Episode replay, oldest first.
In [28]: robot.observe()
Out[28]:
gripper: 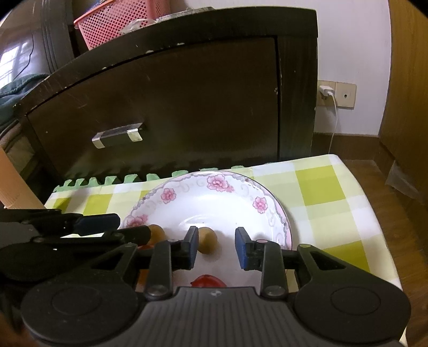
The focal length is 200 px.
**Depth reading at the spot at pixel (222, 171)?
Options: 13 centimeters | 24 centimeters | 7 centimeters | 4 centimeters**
24 centimeters

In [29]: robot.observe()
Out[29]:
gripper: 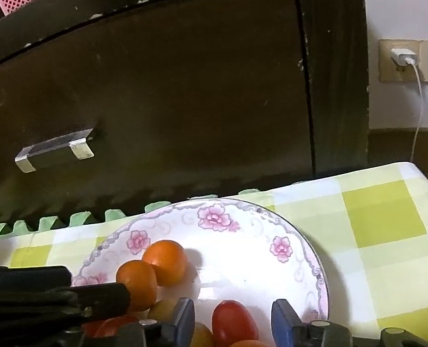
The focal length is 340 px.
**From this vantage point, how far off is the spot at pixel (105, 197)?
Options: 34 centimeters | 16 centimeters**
34 centimeters

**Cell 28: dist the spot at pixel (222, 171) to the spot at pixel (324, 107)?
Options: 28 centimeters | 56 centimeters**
56 centimeters

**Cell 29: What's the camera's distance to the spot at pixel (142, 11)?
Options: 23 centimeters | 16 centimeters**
23 centimeters

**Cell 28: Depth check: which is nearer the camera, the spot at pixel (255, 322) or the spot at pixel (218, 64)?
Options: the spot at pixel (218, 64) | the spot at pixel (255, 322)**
the spot at pixel (255, 322)

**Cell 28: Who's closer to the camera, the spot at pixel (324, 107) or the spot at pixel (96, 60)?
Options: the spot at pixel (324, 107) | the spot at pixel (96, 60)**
the spot at pixel (96, 60)

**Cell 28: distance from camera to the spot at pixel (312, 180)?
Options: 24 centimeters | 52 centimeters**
24 centimeters

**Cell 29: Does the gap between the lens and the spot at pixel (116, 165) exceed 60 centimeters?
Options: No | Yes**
No

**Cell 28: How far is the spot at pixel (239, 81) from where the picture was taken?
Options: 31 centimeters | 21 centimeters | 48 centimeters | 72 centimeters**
21 centimeters

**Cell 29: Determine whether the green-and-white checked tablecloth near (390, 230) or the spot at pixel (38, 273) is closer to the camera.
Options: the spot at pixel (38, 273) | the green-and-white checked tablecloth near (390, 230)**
the spot at pixel (38, 273)

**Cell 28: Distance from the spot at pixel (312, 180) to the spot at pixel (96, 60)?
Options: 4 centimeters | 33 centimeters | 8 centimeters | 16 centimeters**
33 centimeters

